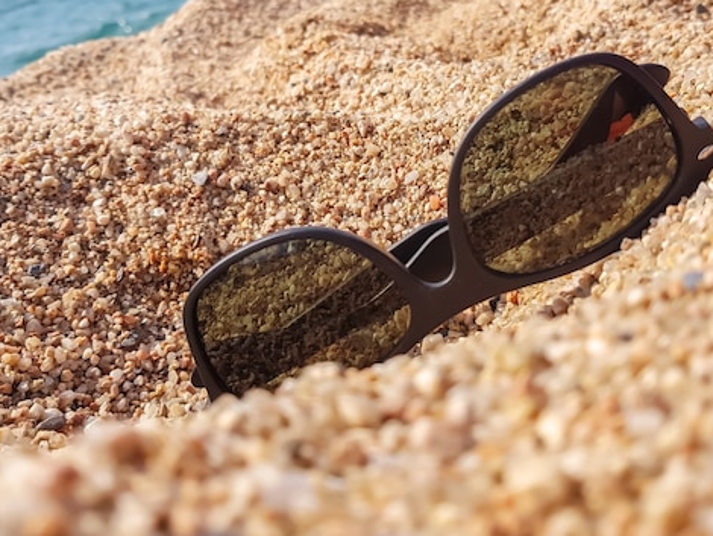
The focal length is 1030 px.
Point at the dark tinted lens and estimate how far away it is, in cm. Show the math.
Position in the image: (298, 313)
Endpoints: (199, 328), (401, 296)
Apparent size = sqrt((401 - 199)^2 + (328 - 296)^2) = 205 px
True size: about 5.0 cm
Depth = focal length * true size / apparent size = 1030 * 5.0 / 205 = 25.1 cm
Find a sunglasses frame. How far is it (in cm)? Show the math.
Position in the image: (457, 240)
Endpoints: (193, 354), (707, 126)
Apparent size = sqrt((707 - 193)^2 + (354 - 126)^2) = 562 px
True size: about 13.6 cm
Depth = focal length * true size / apparent size = 1030 * 13.6 / 562 = 24.9 cm
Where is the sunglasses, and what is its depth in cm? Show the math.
Position in the image: (486, 240)
Endpoints: (194, 372), (704, 122)
Apparent size = sqrt((704 - 194)^2 + (372 - 122)^2) = 568 px
True size: about 13.9 cm
Depth = focal length * true size / apparent size = 1030 * 13.9 / 568 = 25.2 cm
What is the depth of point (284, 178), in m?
0.339
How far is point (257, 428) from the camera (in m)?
0.156
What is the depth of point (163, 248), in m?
0.313
